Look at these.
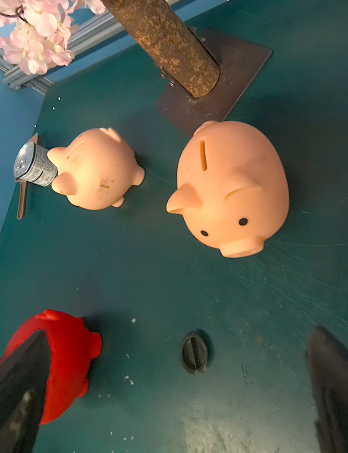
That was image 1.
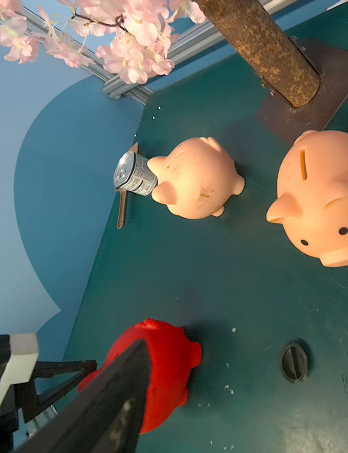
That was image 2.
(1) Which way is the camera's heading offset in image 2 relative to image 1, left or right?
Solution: left
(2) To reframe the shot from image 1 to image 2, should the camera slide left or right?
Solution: left
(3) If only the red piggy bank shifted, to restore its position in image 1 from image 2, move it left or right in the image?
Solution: left
